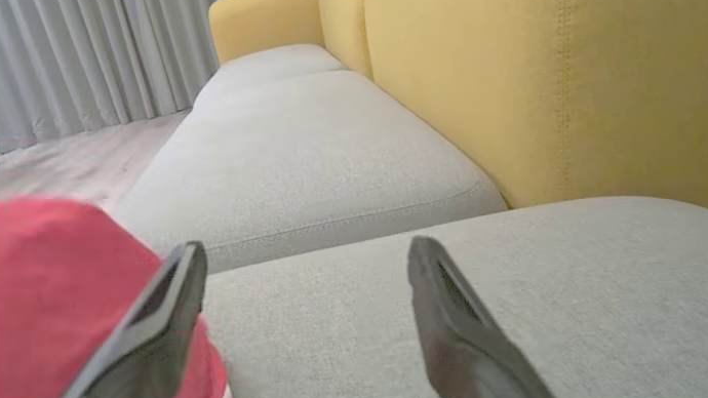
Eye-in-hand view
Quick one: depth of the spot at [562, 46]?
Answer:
54.4 cm.
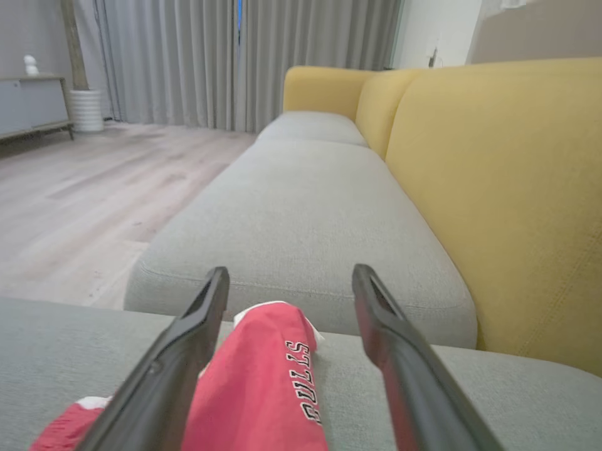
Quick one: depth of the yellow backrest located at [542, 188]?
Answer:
42.6 cm.
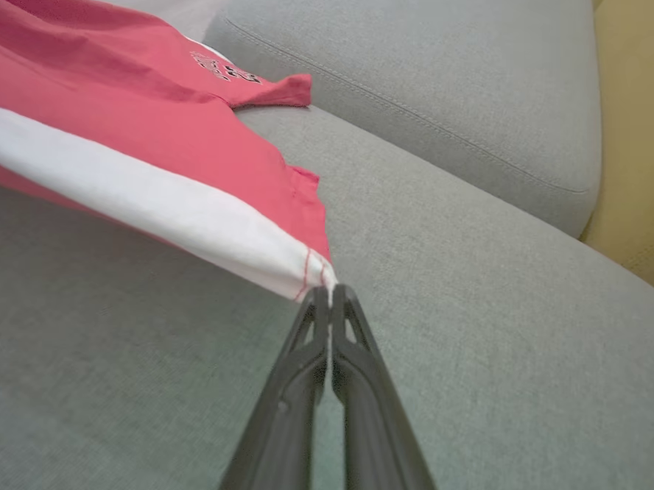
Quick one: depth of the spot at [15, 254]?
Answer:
17.2 cm.
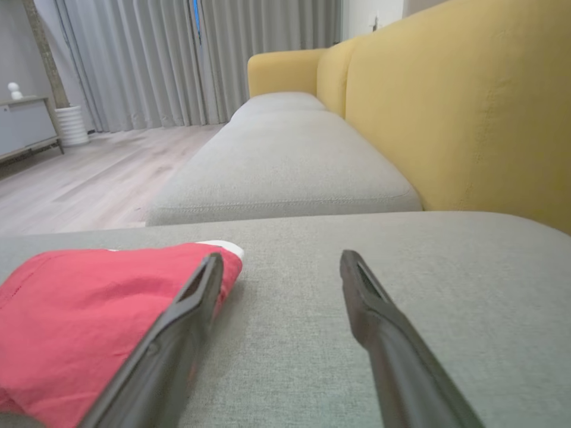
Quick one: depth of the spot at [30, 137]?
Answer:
222.5 cm.
